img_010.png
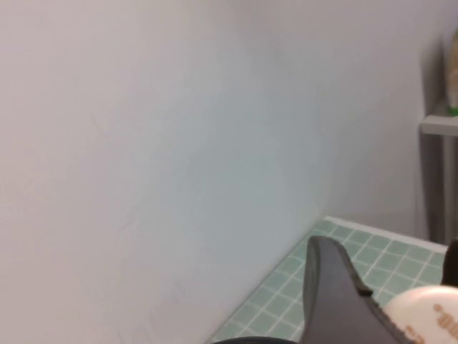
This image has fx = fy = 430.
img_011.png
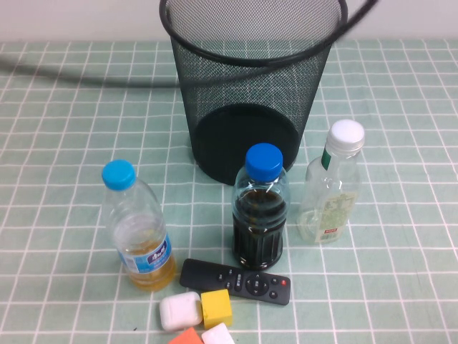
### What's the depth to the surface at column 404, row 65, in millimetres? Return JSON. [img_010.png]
{"result_mm": 1067}

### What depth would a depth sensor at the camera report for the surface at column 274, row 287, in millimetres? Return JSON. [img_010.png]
{"result_mm": 816}

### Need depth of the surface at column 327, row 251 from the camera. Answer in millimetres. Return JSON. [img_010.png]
{"result_mm": 100}

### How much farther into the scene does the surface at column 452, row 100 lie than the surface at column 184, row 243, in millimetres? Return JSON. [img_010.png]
{"result_mm": 487}

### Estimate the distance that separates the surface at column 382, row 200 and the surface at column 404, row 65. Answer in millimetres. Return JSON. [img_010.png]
{"result_mm": 339}

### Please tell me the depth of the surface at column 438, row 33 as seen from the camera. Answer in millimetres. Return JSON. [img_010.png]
{"result_mm": 1167}

